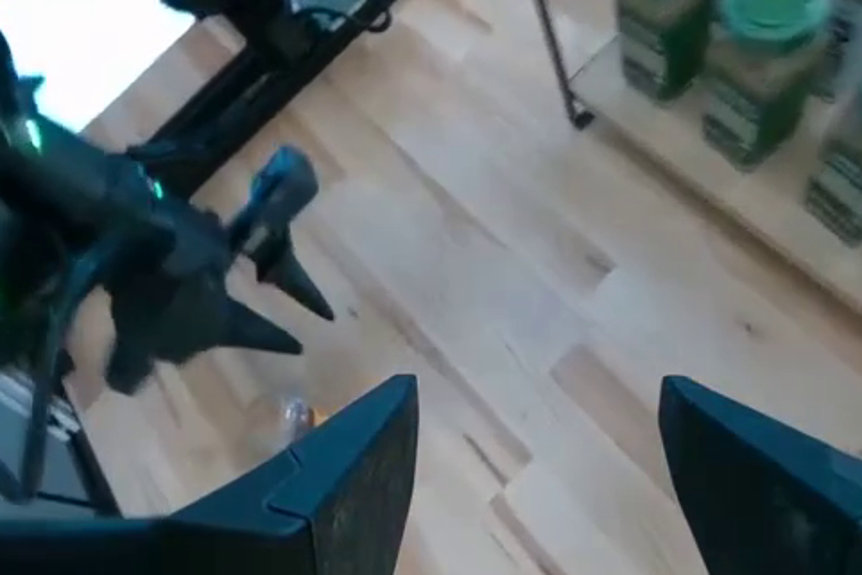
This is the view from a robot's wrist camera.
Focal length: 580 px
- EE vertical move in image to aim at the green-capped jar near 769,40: up
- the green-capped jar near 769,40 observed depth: 10.2 inches
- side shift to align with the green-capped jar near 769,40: right by 4.5 inches
